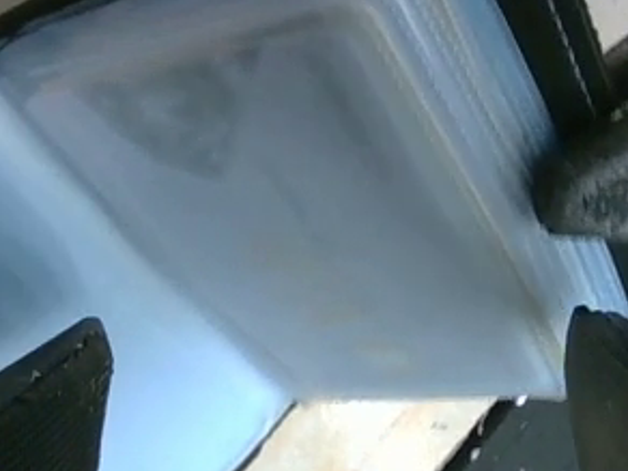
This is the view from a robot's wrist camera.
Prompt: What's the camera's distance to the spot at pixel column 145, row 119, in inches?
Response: The spot at pixel column 145, row 119 sits about 5.3 inches away.

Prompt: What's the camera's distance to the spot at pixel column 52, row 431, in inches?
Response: The spot at pixel column 52, row 431 sits about 4.6 inches away.

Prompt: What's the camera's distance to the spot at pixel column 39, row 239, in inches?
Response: The spot at pixel column 39, row 239 sits about 6.0 inches away.

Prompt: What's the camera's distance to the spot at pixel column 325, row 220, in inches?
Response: The spot at pixel column 325, row 220 sits about 5.5 inches away.

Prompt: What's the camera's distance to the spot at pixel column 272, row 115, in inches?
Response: The spot at pixel column 272, row 115 sits about 4.9 inches away.

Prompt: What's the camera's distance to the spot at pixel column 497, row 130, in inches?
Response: The spot at pixel column 497, row 130 sits about 4.9 inches away.

